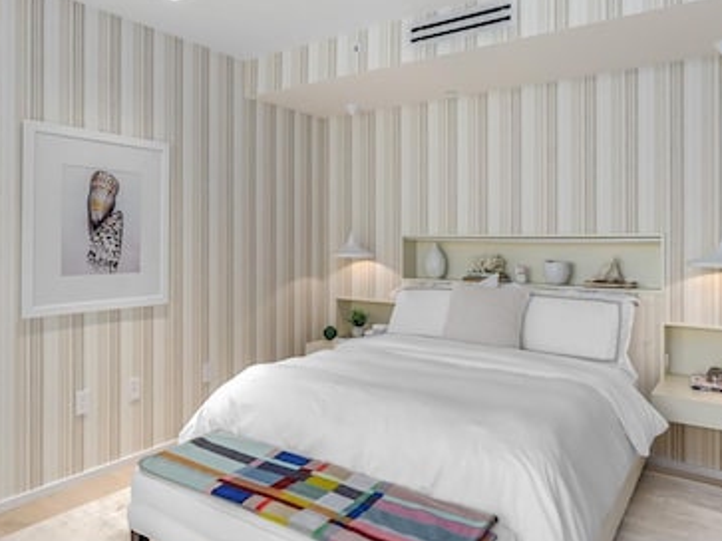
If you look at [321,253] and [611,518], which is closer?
[611,518]

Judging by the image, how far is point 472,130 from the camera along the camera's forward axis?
427 centimetres

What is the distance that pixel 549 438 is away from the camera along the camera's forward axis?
2.15m

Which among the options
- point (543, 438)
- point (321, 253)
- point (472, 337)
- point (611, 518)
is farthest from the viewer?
point (321, 253)

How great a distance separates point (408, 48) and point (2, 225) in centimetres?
235

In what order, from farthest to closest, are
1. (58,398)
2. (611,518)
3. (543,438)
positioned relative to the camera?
(58,398), (611,518), (543,438)

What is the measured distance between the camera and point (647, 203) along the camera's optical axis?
3.72 meters

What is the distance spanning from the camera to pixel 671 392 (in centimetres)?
338

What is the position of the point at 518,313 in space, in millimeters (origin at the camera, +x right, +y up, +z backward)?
(908, -246, -3642)

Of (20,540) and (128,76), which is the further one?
(128,76)

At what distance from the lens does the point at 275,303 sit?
4.46 meters

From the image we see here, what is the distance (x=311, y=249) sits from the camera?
4780 millimetres

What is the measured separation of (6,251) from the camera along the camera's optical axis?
280cm

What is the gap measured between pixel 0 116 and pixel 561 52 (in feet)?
9.51

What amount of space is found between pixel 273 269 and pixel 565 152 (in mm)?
2143

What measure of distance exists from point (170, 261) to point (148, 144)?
72 centimetres

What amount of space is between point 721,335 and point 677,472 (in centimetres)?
83

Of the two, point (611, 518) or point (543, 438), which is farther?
point (611, 518)

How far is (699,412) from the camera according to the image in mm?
3251

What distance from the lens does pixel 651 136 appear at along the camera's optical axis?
3.68 metres

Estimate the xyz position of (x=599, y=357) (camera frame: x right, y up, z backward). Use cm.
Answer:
(127, -46, -339)

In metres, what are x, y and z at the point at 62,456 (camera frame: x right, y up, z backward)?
(-1.59, -0.99, -3.09)

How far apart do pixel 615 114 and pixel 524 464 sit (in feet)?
8.45
